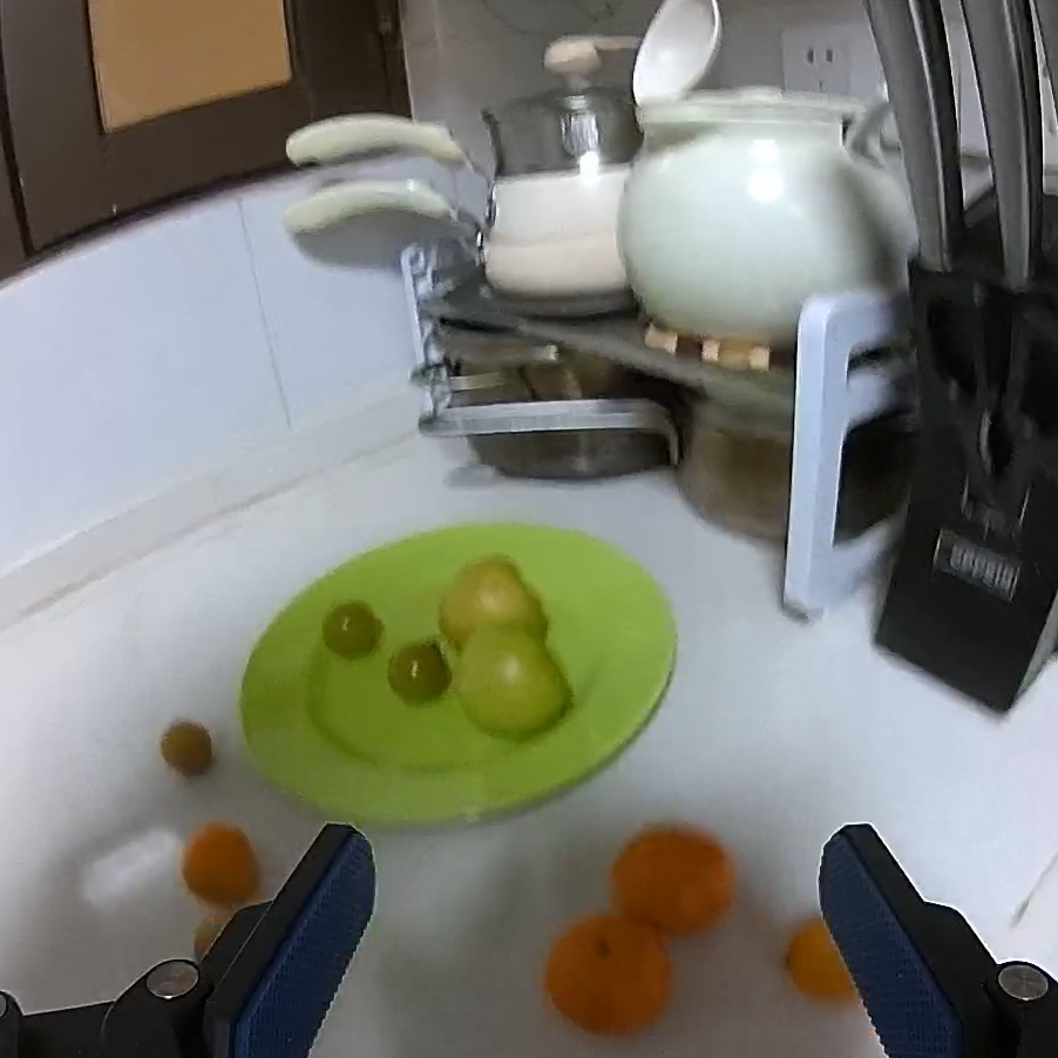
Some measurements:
Checking: how far is the large orange at pixel (x=609, y=967) from my camera right now? -> Close to 20.2 cm.
How wide should I open the fingers to get around the large yellow-green fruit at pixel (x=511, y=686)? -> It measures about 4.6 cm.
Measure the straight-line distance from the large orange at pixel (x=609, y=967) to the green plate at pixel (x=329, y=728). -> Roughly 19.2 cm.
Looking at this photo, what's the depth of the large yellow-green fruit at pixel (x=511, y=686)? -> The camera is 29.7 cm from the large yellow-green fruit at pixel (x=511, y=686).
